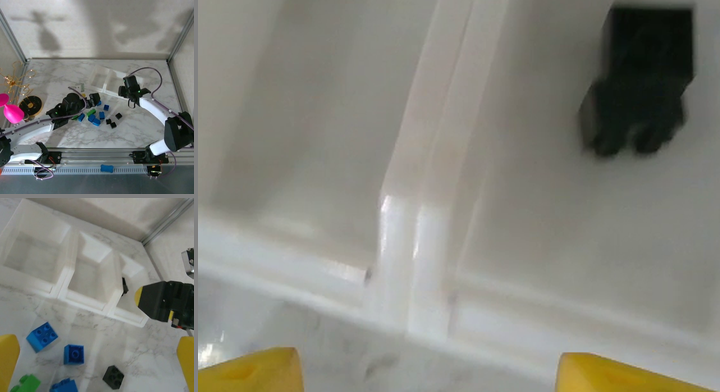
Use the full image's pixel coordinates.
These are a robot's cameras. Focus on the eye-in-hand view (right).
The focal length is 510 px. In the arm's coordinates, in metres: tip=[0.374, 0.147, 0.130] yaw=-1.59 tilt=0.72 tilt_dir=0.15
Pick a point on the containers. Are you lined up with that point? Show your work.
Containers: pixel (403, 242)
Where the gripper would land if it went straight down: (466, 353)
Offset right in the picture ≈ -0.016 m
Offset up in the picture ≈ 0.033 m
Picture right, in the arm's axes = (cos(yaw), sin(yaw)) = (cos(-1.59), sin(-1.59)) = (-0.019, -1.000)
Picture up, in the arm's axes = (-sin(yaw), cos(yaw)) = (1.000, -0.019)
Move = offset right × picture right + offset up × picture up = -0.016 × (-0.019, -1.000) + 0.033 × (1.000, -0.019) = (0.033, 0.015) m
Goal = tip + move = (0.374, 0.147) + (0.033, 0.015) = (0.407, 0.162) m
Distance to move = √(0.033² + 0.015²) = 0.036 m
Lined up (within 0.02 m)? 0.036 ≥ 0.02, so no
